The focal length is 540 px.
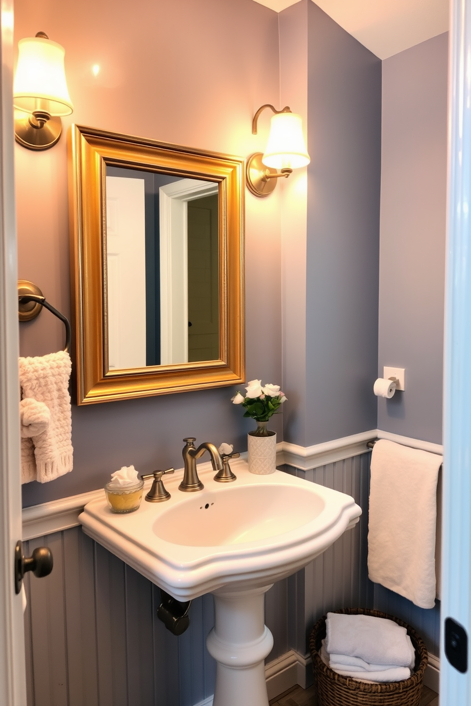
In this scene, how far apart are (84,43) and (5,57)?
0.74 m

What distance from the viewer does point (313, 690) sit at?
197 centimetres

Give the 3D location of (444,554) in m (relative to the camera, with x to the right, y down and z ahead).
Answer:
(0.28, 0.27, 0.74)

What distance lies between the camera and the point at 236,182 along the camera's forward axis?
1.73 metres

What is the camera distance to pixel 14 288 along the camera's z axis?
0.76 m

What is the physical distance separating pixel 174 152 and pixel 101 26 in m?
0.35

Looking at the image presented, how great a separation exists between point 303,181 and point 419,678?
166 centimetres

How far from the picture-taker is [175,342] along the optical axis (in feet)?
5.31

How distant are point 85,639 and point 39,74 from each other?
55.6 inches

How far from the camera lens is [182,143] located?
1.60m

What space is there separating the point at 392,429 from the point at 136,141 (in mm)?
1400

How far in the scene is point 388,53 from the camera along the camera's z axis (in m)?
2.03

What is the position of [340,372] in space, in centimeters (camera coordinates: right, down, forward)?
(38, 7, 199)

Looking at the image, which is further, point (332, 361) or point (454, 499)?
point (332, 361)

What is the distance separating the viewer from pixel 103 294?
4.70ft

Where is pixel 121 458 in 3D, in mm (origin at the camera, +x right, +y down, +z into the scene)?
(-319, 295, 1523)

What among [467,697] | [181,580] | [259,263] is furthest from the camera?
[259,263]

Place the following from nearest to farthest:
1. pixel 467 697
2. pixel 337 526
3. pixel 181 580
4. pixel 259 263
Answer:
1. pixel 467 697
2. pixel 181 580
3. pixel 337 526
4. pixel 259 263

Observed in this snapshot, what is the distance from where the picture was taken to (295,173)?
1.85 meters

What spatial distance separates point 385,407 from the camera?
214 cm

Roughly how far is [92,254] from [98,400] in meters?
0.38

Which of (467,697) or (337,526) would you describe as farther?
(337,526)

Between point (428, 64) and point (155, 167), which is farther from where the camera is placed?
point (428, 64)
